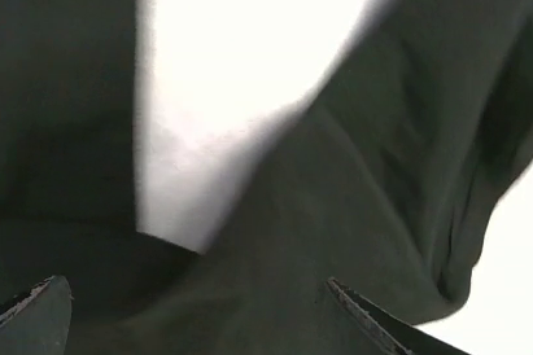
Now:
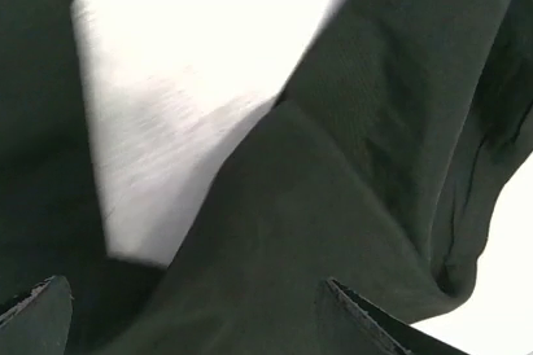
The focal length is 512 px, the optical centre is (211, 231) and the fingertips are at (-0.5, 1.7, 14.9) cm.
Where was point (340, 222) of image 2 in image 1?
[354, 222]
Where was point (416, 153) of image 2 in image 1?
[426, 163]
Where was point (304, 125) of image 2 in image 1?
[330, 129]
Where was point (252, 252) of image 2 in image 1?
[274, 243]
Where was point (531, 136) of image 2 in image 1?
[524, 156]
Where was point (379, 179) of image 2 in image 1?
[391, 185]
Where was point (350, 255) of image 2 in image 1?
[361, 255]
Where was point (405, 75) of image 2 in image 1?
[421, 90]
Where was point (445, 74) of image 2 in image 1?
[457, 91]
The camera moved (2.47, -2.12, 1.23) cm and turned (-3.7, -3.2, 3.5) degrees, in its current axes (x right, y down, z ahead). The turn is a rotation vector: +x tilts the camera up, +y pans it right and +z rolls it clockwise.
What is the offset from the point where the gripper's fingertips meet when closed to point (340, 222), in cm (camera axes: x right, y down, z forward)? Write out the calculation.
Match in image 1: (354, 222)
Lens distortion: small
With the camera's turn undone = (354, 222) rotated by (3.7, 3.2, -3.5) degrees = (384, 179)
Disparity in x = 384 - 340 = 44 px
Pixels from centre = 384 - 211 = 173 px
Depth = (focal length * move right - pixels from centre * move ahead) / disparity = (512 * 2.47 - 173 * 1.23) / 44 = (1264.64 - 212.79) / 44 = 1051.85 / 44 = 23.9 cm
Right of the camera = (x - centre x) * depth / focal length = (340 - 211) * 23.9 / 512 = 6.0 cm
Down from the camera = (y - centre y) * depth / focal length = (222 - 231) * 23.9 / 512 = -0.4 cm
Offset = (right, down, depth) - fingertips = (6.0, -0.4, 23.9) - (-0.5, 1.7, 14.9) = (6.5, -2.1, 9.0) cm
Is that point where the fingertips would close? no
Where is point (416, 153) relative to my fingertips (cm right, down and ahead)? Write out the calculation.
Match in image 1: (426, 163)
Lens distortion: small
With the camera's turn undone = (426, 163) rotated by (3.7, 3.2, -3.5) degrees = (457, 112)
Disparity in x = 457 - 416 = 41 px
Pixels from centre = 457 - 211 = 246 px
Depth = (focal length * move right - pixels from centre * move ahead) / disparity = (512 * 2.47 - 246 * 1.23) / 41 = (1264.64 - 302.58) / 41 = 962.06 / 41 = 23.5 cm
Right of the camera = (x - centre x) * depth / focal length = (416 - 211) * 23.5 / 512 = 9.4 cm
Down from the camera = (y - centre y) * depth / focal length = (153 - 231) * 23.5 / 512 = -3.6 cm
Offset = (right, down, depth) - fingertips = (9.4, -3.6, 23.5) - (-0.5, 1.7, 14.9) = (9.9, -5.3, 8.6) cm
Is that point where the fingertips would close? no
